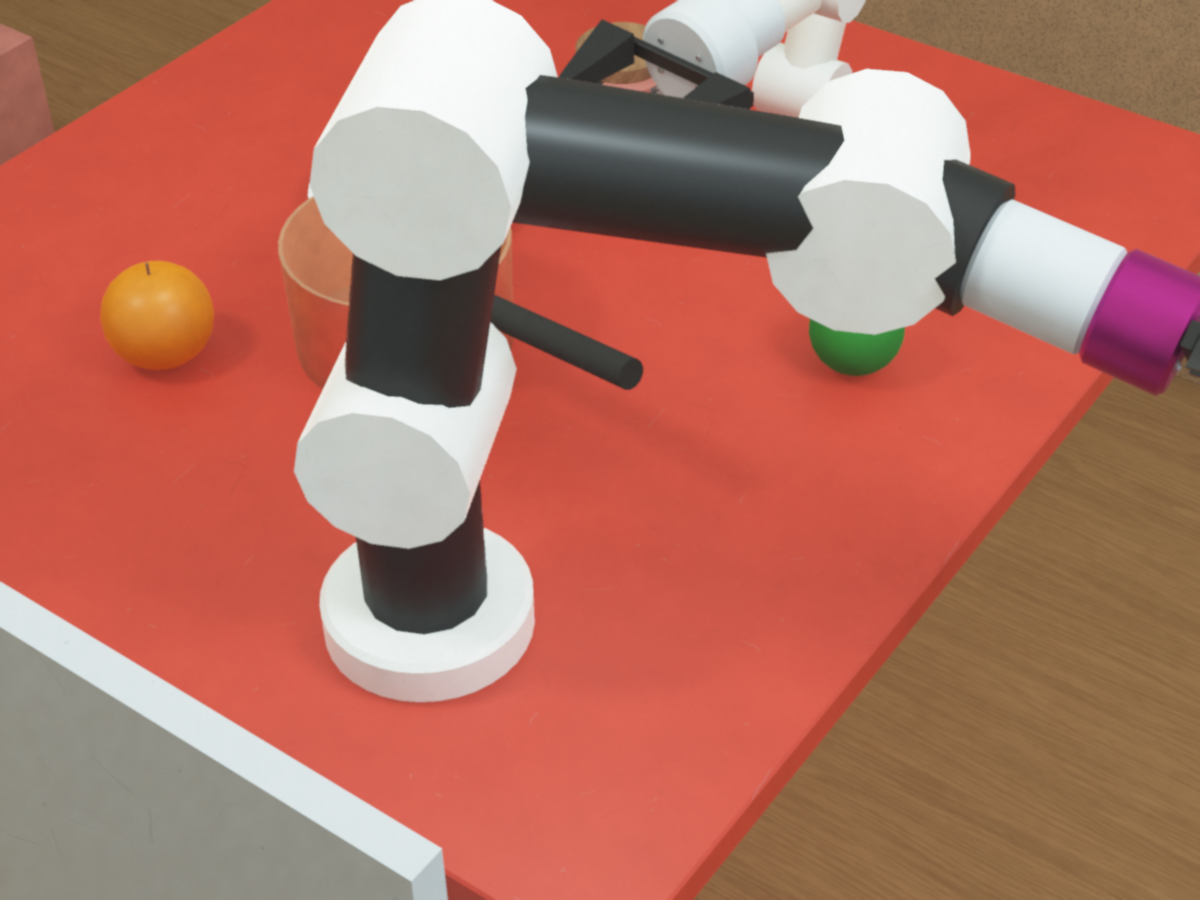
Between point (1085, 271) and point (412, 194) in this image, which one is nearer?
point (412, 194)

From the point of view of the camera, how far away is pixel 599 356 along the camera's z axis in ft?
4.247

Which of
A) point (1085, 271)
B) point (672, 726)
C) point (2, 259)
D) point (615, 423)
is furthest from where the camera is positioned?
point (2, 259)

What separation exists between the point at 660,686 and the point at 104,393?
498mm

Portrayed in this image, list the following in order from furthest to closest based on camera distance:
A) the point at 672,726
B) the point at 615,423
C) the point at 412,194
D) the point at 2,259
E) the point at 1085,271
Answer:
the point at 2,259, the point at 615,423, the point at 672,726, the point at 1085,271, the point at 412,194

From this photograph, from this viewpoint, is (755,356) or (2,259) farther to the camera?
(2,259)

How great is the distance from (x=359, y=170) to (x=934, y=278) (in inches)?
12.56

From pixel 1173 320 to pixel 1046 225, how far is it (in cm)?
8.6

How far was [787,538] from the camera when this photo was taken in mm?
1336

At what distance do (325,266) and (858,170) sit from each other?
1.922ft

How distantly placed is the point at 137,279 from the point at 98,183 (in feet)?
0.858

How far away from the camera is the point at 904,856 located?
203.8 centimetres

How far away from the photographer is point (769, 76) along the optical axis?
5.159 feet

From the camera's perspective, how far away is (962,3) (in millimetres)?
2470

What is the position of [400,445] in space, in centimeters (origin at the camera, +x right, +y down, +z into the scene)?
(-11.1, -0.2, 109.8)

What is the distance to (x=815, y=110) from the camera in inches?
44.15

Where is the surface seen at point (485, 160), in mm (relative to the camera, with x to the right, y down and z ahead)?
(-56, -140, 957)

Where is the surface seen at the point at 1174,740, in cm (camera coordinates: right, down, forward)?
(62.5, 31.6, 214.7)

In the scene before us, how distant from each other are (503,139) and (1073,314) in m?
0.321

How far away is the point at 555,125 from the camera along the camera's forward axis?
100.3 centimetres

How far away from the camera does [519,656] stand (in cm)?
125.1

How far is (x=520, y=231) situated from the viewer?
160.4 centimetres
